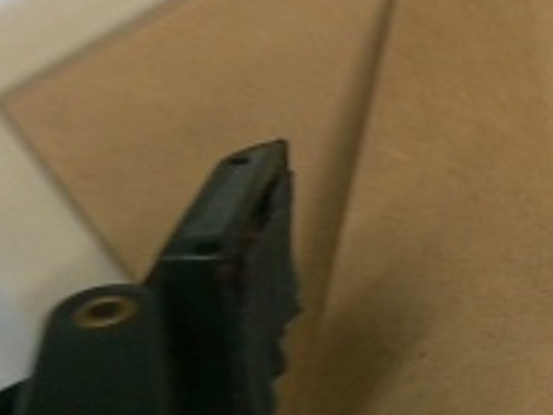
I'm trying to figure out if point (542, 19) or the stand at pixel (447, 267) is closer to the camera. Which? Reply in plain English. That's the stand at pixel (447, 267).
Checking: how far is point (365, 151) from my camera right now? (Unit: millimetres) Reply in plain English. Point (365, 151) sits about 162 millimeters away.
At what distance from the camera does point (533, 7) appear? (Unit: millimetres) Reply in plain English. 196 millimeters or so.
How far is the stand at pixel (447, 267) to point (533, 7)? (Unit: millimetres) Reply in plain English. Somewhere around 100 millimeters.
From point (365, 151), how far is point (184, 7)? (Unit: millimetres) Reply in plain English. ~74 millimeters
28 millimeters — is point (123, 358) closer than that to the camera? no
